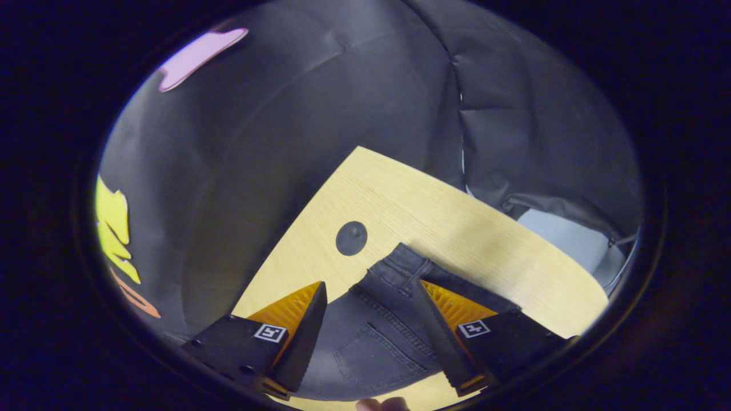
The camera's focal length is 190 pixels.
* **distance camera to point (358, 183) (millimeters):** 306
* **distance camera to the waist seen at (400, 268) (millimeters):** 174
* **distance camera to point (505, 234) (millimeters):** 145
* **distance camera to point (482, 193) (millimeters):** 763
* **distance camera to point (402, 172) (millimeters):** 265
